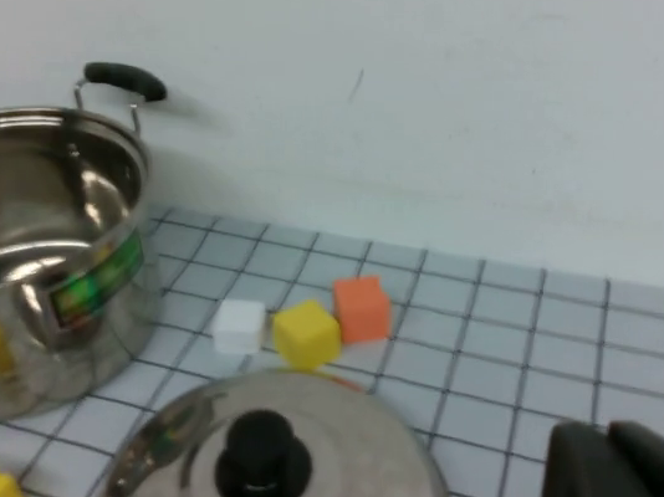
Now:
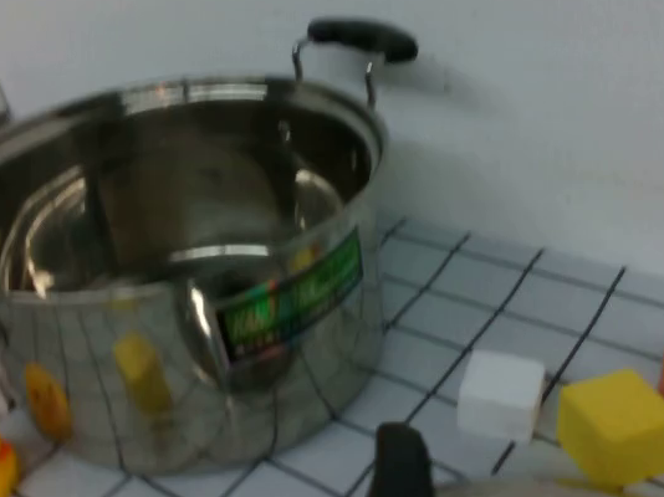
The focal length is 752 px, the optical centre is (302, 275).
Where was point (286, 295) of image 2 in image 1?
[93, 278]
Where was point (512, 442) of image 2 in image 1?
[248, 355]
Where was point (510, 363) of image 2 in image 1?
[245, 306]
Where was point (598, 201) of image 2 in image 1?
[298, 190]
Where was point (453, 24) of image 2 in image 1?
[186, 72]
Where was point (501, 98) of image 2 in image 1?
[226, 123]
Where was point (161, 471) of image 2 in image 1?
[13, 415]
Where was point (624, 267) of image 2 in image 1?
[318, 233]
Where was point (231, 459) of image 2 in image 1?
[63, 395]
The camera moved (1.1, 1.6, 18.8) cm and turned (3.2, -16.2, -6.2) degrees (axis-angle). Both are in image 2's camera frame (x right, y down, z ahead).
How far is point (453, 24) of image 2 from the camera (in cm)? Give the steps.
Match in image 1: (186, 72)
Lens distortion: small
With the camera's turn undone = (186, 72) rotated by (-3.2, 16.2, 6.2) degrees = (420, 117)
Disparity in y = 117 − 24 = 93 px
Pixels from centre = 117 − 275 = -158 px
Depth = (focal length × move down − pixels from centre × move ahead) / disparity = (752 × 1.6 − (-158) × 18.8) / 93 = (1203.2 − (-2970.4)) / 93 = 4173.6 / 93 = 44.9 cm
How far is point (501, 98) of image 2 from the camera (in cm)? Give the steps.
Match in image 1: (226, 123)
Lens distortion: small
With the camera's turn undone = (226, 123) rotated by (-3.2, 16.2, 6.2) degrees = (455, 169)
Disparity in y = 169 − 98 = 71 px
Pixels from centre = 169 − 275 = -106 px
Depth = (focal length × move down − pixels from centre × move ahead) / disparity = (752 × 1.6 − (-106) × 18.8) / 71 = (1203.2 − (-1992.8)) / 71 = 3196 / 71 = 45.0 cm
